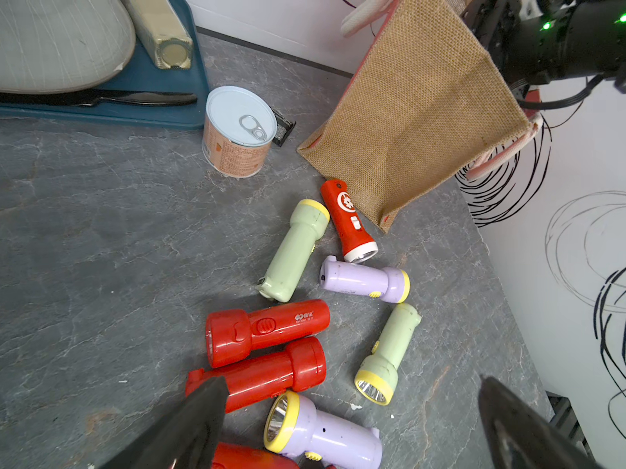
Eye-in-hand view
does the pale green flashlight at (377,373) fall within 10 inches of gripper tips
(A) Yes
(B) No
(A) Yes
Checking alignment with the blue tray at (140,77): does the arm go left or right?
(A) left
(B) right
(A) left
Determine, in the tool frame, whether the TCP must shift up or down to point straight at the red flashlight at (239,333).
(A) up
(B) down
(B) down
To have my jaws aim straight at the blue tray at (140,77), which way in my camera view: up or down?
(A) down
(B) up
(B) up
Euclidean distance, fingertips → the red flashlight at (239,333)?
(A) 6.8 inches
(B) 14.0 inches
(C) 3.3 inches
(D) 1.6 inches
(A) 6.8 inches
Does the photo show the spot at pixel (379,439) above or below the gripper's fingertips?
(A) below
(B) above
(A) below
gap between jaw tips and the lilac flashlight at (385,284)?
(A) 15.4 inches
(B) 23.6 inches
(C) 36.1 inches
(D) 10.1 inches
(D) 10.1 inches
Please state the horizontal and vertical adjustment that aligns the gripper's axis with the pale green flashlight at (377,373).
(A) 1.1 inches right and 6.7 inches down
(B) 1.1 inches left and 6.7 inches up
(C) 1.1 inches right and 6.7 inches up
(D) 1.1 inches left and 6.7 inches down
(A) 1.1 inches right and 6.7 inches down
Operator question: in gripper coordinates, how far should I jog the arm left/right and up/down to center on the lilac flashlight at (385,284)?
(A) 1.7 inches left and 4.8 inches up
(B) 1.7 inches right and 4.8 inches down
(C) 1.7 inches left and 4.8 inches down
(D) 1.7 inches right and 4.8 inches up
(B) 1.7 inches right and 4.8 inches down
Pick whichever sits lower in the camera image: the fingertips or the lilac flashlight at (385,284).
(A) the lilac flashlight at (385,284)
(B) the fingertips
(B) the fingertips
